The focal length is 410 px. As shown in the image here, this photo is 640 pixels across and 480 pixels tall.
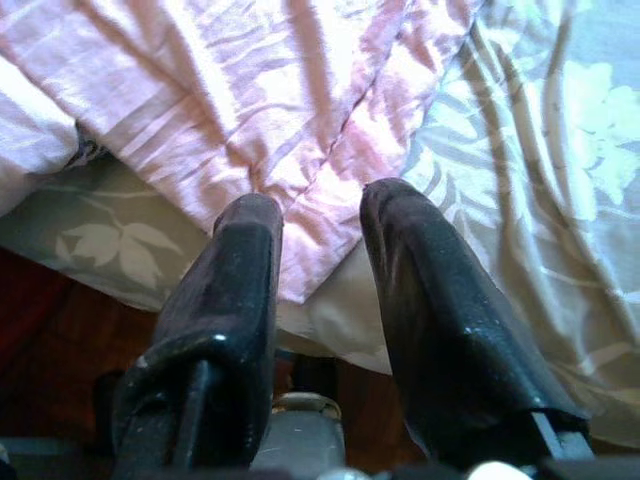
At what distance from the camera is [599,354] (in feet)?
0.836

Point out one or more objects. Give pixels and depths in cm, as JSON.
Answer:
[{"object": "leaf-print sheet", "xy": [561, 149], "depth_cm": 26.5}]

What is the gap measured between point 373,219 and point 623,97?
11.17 inches

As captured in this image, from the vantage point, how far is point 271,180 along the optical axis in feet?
0.800

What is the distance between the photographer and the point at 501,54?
27.7 cm

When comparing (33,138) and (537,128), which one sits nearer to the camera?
(33,138)

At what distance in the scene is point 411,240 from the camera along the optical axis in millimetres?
69

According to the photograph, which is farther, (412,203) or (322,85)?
(322,85)

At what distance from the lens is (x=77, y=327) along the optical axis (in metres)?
0.839

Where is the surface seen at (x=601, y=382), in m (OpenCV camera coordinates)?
(0.190, 0.098, 0.261)

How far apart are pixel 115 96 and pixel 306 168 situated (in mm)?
119

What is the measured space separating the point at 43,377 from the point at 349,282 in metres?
0.866

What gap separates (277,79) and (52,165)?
0.141m

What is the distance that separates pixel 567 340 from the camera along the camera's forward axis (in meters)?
0.256

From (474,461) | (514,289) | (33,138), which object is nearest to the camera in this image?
(474,461)

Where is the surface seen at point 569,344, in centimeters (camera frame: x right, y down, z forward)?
(16.6, 7.1, 25.6)

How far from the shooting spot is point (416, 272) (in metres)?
0.065

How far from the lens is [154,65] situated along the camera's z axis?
0.233 meters
